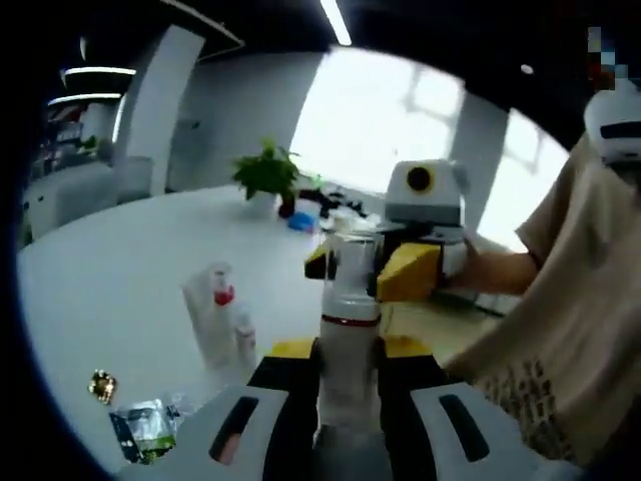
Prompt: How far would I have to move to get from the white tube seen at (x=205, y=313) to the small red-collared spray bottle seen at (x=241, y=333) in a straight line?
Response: around 7cm

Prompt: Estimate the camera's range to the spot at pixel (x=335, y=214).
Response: around 115cm

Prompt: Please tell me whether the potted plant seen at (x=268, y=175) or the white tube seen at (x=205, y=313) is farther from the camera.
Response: the potted plant

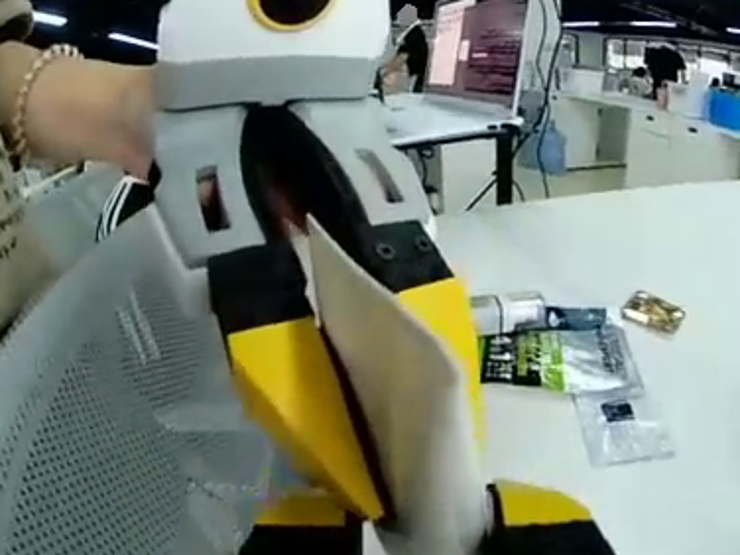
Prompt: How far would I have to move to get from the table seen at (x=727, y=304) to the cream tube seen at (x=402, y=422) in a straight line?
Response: around 45cm

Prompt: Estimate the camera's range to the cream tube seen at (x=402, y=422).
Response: around 7cm

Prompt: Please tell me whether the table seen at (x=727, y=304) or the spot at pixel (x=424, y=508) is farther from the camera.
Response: the table seen at (x=727, y=304)

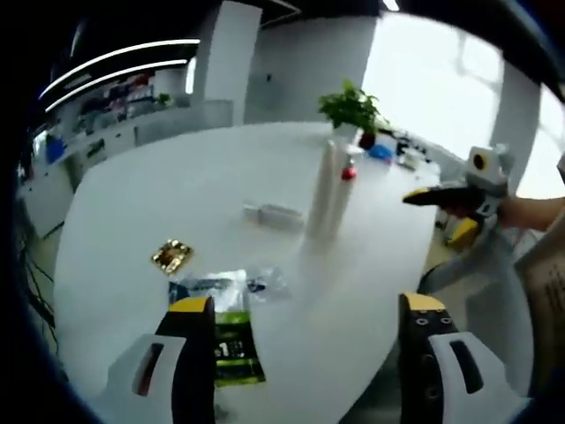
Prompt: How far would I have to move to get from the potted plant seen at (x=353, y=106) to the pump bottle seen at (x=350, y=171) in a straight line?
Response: around 80cm

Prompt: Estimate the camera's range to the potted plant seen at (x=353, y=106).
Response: around 85cm

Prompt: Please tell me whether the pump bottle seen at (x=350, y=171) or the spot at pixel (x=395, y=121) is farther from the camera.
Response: the spot at pixel (x=395, y=121)

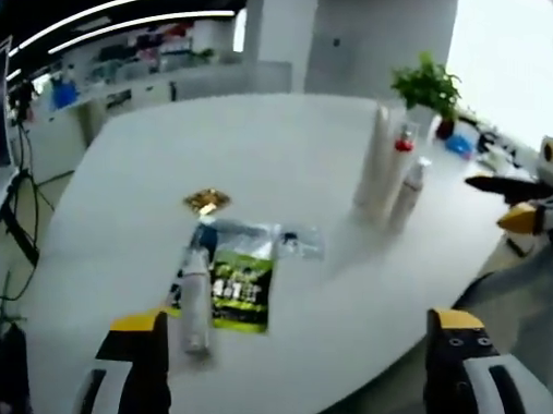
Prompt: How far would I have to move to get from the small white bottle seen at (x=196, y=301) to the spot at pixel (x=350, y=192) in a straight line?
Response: around 33cm

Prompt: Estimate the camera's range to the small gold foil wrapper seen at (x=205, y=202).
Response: around 36cm

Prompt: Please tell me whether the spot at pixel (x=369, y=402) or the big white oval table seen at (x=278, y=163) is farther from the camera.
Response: the big white oval table seen at (x=278, y=163)

